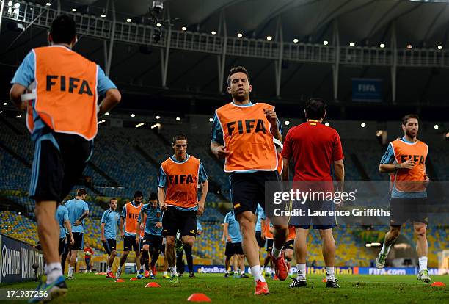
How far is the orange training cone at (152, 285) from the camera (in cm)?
803.9
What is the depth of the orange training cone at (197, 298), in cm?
491.0
